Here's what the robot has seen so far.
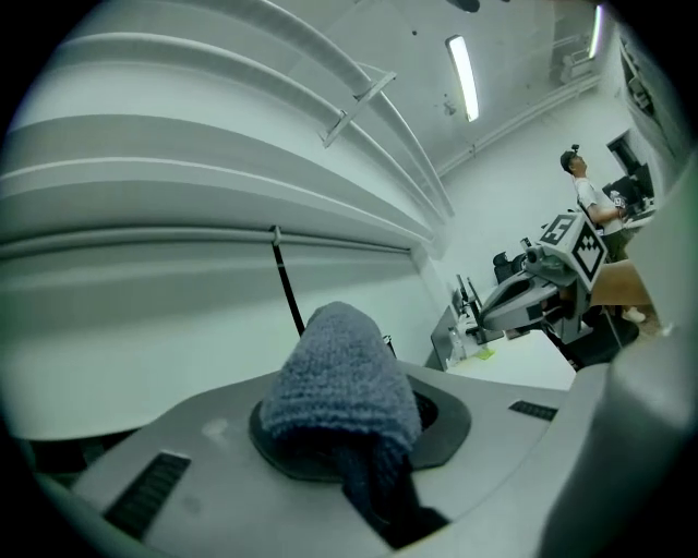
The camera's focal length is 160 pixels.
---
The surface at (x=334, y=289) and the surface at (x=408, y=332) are 72cm apart.
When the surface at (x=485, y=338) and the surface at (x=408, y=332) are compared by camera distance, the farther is the surface at (x=408, y=332).
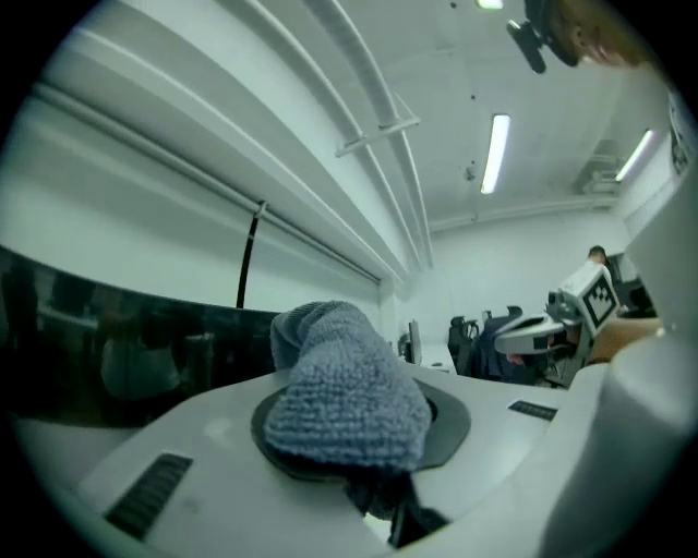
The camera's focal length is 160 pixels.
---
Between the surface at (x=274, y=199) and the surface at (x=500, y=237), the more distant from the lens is the surface at (x=500, y=237).
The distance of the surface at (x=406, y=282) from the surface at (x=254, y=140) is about 291cm.
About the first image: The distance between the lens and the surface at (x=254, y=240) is 66cm.
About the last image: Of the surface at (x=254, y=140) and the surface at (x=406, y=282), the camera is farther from the surface at (x=406, y=282).
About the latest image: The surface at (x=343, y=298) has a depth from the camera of 138cm.
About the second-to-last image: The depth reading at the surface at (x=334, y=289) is 88cm.
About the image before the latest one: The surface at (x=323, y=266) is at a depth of 90cm.
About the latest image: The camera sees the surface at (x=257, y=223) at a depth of 76cm.
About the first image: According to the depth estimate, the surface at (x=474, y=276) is 226cm from the camera.
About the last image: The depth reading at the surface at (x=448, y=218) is 261cm.
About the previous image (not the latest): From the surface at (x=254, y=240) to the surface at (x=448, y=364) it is 123cm.
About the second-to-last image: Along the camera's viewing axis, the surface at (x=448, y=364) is 83cm out.
